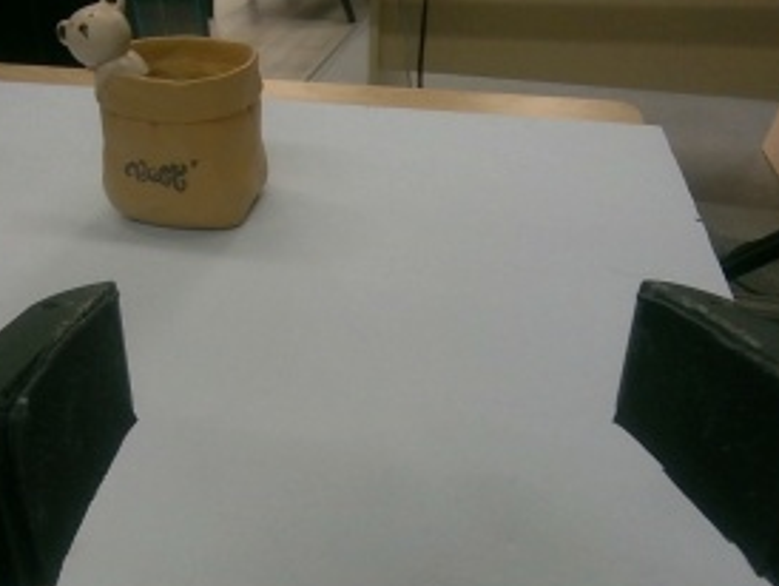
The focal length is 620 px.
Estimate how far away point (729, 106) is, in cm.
221.7
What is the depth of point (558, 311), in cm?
26.0
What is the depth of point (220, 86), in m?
0.28
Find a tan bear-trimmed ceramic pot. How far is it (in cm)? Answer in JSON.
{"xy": [183, 152], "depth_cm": 28.8}
